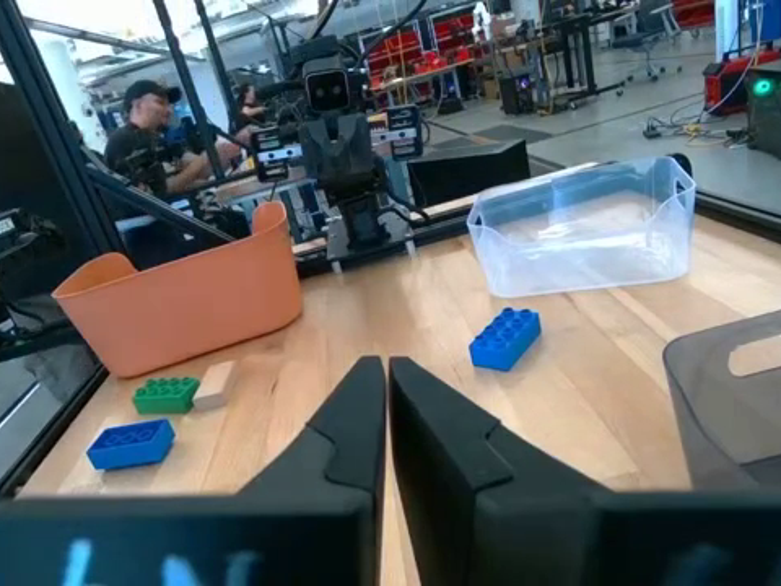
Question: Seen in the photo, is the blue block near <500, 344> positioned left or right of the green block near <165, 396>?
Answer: Right.

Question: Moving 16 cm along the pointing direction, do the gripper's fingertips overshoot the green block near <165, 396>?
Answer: No.

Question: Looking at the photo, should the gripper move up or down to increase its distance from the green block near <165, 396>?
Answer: Up.

